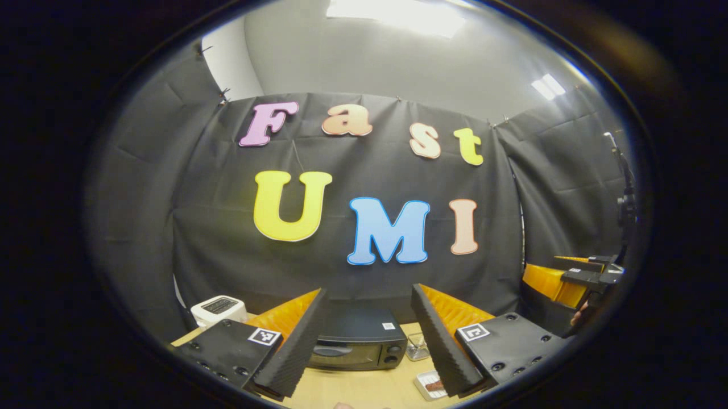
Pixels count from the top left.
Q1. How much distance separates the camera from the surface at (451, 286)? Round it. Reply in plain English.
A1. The distance from the camera to the surface at (451, 286) is 77 centimeters.

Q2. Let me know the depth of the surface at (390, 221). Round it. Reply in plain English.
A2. The surface at (390, 221) has a depth from the camera of 81 centimeters.

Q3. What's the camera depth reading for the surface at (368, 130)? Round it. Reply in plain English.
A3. From the lens, the surface at (368, 130) is about 87 centimeters away.

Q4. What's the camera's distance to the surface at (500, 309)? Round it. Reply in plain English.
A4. In this image, the depth of the surface at (500, 309) is roughly 69 centimeters.

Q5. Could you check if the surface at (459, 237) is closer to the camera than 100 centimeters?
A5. Yes.

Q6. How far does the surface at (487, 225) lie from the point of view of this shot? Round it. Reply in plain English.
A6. The camera sees the surface at (487, 225) at a depth of 87 centimeters.

